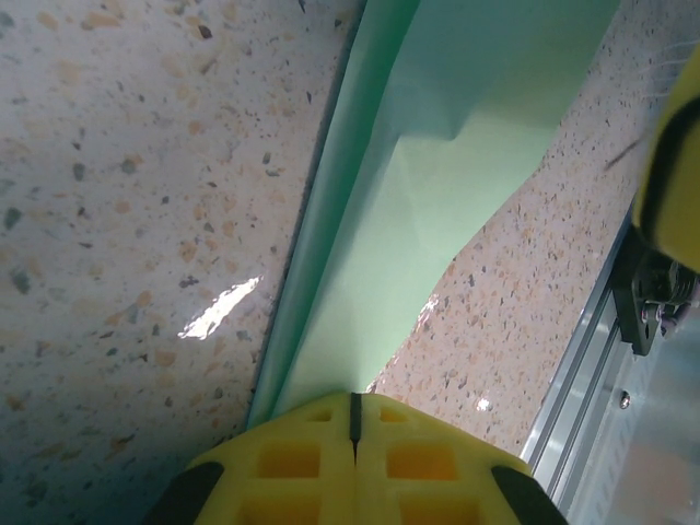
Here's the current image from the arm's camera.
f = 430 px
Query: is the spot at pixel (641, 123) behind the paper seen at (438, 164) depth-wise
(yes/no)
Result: yes
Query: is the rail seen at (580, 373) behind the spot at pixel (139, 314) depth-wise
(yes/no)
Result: yes
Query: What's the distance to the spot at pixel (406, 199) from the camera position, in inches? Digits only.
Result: 3.7
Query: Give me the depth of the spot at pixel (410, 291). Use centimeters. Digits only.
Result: 10.4
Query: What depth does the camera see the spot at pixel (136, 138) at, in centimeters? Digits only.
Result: 6.3
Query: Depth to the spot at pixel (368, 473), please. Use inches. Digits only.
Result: 2.4
